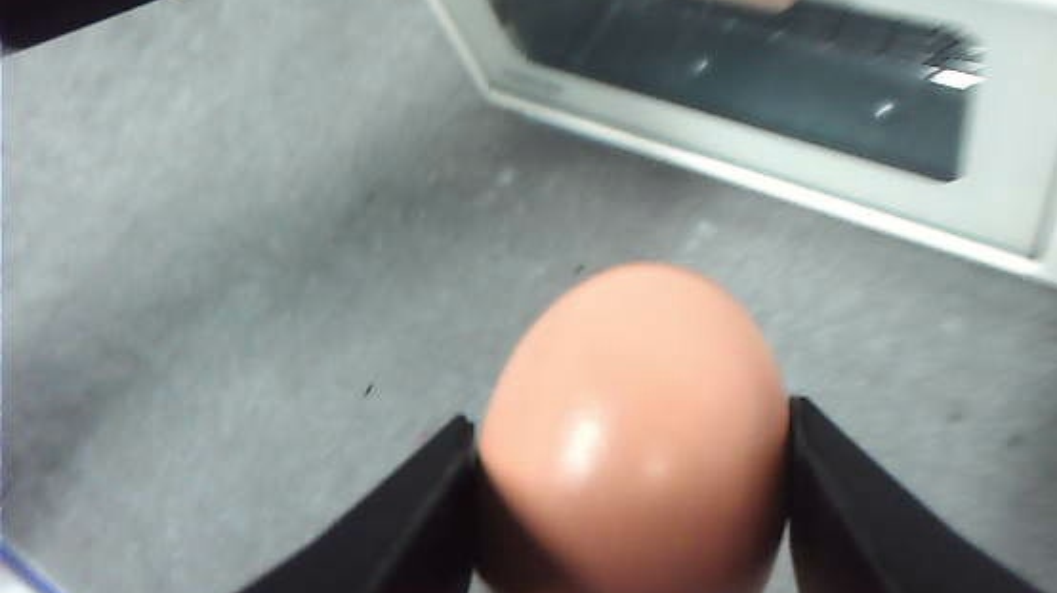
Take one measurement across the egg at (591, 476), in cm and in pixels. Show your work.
Physical size ≈ 3.7 cm
Edge pixels: (483, 476), (783, 476)
Apparent size = 783 - 483 = 300 px
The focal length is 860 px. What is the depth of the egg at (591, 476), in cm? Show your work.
Depth = focal length * physical size / apparent size = 860 * 3.7 / 300 = 10.6 cm
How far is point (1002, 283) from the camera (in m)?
0.39
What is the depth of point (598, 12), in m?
0.45
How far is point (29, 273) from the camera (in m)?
0.54
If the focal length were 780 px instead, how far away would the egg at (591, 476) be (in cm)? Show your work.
Depth = focal length * physical size / apparent size = 780 * 3.7 / 300 = 9.6 cm
